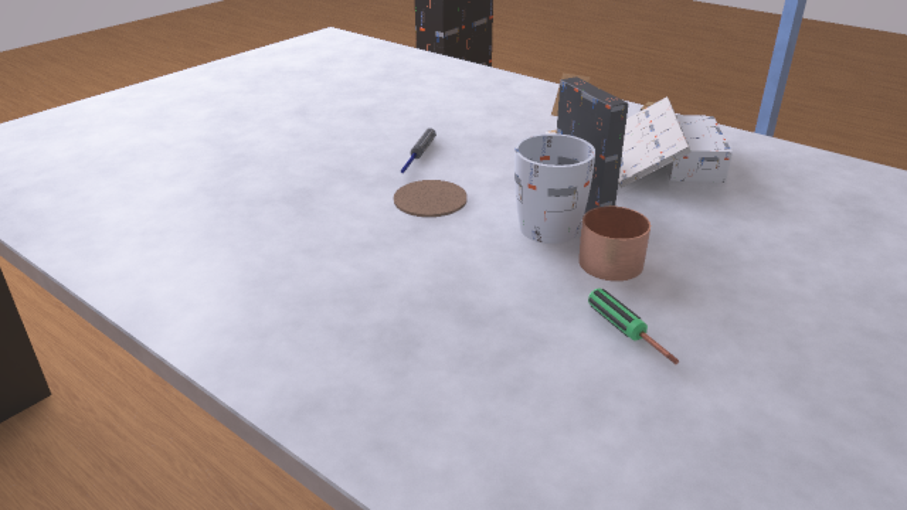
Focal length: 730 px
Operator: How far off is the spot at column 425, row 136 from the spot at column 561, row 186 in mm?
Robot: 314 millimeters
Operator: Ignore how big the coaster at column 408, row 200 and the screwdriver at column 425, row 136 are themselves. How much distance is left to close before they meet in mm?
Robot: 24 millimeters
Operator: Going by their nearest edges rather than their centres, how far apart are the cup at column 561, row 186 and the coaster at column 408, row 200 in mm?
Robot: 75 millimeters
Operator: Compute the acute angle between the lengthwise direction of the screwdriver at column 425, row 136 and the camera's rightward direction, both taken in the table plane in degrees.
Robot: 75 deg
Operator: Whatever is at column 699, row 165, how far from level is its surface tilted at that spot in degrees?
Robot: 90 deg
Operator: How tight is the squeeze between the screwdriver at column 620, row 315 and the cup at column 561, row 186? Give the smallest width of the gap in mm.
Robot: 109 millimeters
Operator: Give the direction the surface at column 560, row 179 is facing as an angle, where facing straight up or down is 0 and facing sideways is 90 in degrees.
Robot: 89 deg
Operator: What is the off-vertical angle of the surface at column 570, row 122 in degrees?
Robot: 0 deg
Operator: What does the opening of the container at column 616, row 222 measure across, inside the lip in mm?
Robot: 65 millimeters
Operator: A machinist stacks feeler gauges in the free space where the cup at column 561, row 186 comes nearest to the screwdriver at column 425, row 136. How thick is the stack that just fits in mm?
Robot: 180 millimeters
